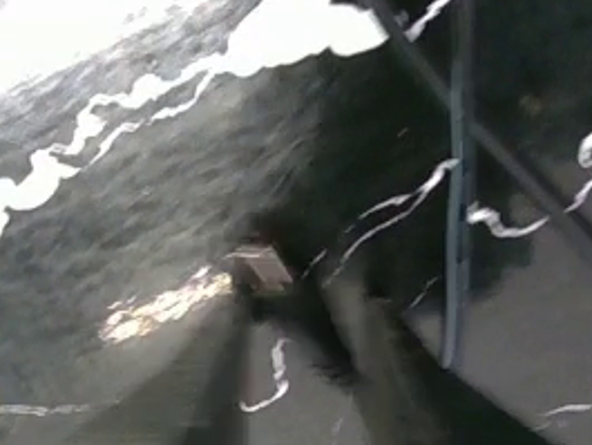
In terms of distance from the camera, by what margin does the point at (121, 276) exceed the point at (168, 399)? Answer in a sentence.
My estimate is 5.4 centimeters.
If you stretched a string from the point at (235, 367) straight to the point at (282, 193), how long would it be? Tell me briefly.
Best guess: 3.4 centimeters.
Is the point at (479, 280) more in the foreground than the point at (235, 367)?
No
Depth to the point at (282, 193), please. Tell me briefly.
Roughly 14.3 centimeters from the viewpoint.
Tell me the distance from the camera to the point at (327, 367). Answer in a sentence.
That's 15.8 centimeters.
